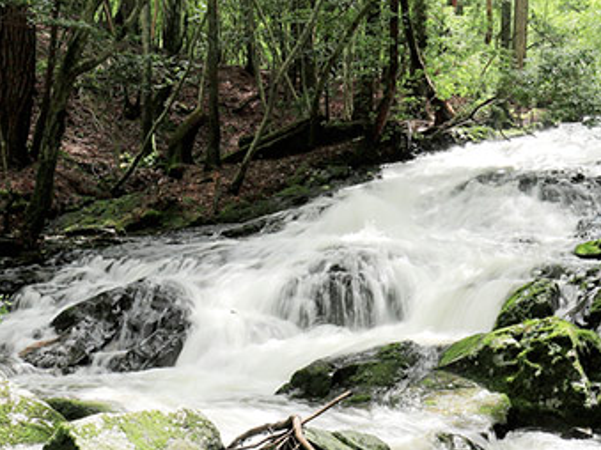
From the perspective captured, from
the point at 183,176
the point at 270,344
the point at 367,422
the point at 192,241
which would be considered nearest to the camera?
the point at 367,422

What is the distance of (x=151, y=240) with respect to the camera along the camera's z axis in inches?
526

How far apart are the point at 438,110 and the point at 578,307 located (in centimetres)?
1158

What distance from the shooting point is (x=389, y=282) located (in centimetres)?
963

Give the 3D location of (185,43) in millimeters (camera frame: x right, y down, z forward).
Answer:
(-3945, -6175, 23466)

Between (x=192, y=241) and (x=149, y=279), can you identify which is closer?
(x=149, y=279)

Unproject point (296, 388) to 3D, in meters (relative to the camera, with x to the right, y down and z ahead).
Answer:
(-0.04, 1.79, 7.08)

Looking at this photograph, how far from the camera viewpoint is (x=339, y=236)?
40.4 ft

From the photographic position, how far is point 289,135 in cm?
1747

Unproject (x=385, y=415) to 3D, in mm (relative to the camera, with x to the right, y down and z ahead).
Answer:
(789, 1769, 6011)

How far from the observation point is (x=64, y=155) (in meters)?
17.3

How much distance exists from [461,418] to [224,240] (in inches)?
309

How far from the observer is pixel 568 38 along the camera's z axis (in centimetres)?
2704

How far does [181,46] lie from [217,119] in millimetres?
8702

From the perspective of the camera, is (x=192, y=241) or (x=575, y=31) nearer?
(x=192, y=241)

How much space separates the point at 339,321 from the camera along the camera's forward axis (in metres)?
9.35

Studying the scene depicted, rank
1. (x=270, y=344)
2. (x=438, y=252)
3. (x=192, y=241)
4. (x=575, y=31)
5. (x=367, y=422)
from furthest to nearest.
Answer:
(x=575, y=31) → (x=192, y=241) → (x=438, y=252) → (x=270, y=344) → (x=367, y=422)

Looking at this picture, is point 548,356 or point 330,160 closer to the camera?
point 548,356

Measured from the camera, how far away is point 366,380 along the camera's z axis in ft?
22.6

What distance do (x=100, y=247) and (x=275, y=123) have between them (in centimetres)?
914

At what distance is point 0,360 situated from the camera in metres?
8.51

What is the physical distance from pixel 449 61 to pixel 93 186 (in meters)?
9.73

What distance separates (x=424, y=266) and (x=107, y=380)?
492 cm
